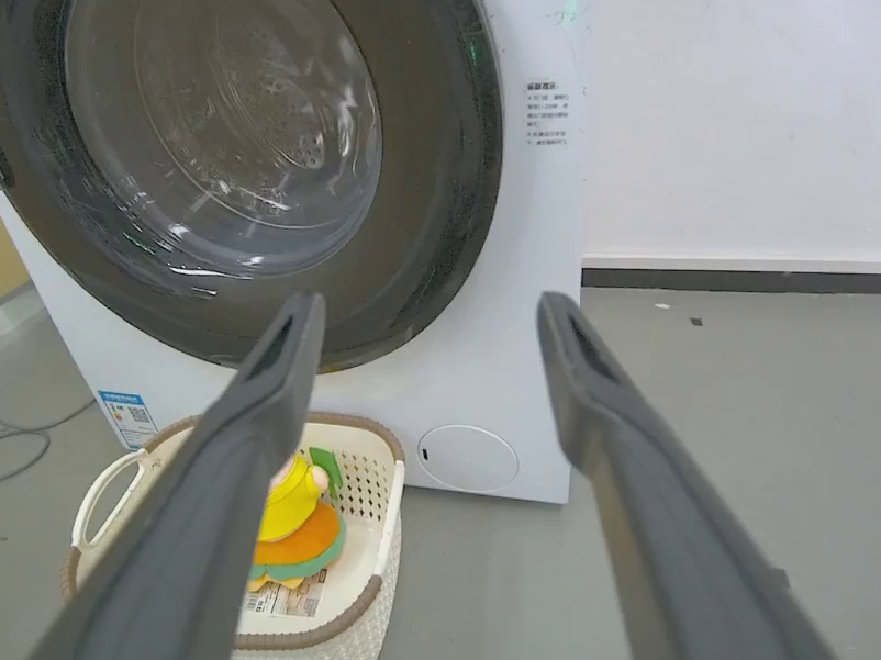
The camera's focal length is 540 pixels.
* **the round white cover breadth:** 11.5 cm
